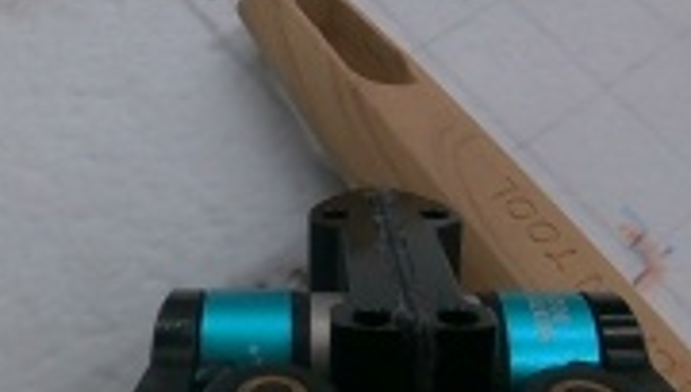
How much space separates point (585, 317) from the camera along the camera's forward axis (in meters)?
0.082

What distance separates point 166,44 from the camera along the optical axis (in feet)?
0.436

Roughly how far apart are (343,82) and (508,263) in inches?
1.18

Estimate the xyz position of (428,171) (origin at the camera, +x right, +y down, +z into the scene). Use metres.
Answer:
(0.010, -0.003, 0.100)

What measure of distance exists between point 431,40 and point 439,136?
0.041m

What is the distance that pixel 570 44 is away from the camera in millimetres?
143

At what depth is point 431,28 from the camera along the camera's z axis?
0.463 ft

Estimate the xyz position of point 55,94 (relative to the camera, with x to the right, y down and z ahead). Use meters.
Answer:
(-0.044, -0.016, 0.126)

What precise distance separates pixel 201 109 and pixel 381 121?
0.119 ft

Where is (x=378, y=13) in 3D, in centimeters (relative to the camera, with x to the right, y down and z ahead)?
(0.5, -3.0, 14.1)

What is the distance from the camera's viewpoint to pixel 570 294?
3.35 inches

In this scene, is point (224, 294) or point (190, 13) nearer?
point (224, 294)

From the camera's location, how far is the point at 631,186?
0.425ft

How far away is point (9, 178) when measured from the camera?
0.117 m

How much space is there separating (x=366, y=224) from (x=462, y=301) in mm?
16

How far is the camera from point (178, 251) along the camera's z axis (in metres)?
0.115

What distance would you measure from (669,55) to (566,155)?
0.098 ft

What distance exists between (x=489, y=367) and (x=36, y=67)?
0.288 feet

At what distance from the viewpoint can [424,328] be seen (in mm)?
76
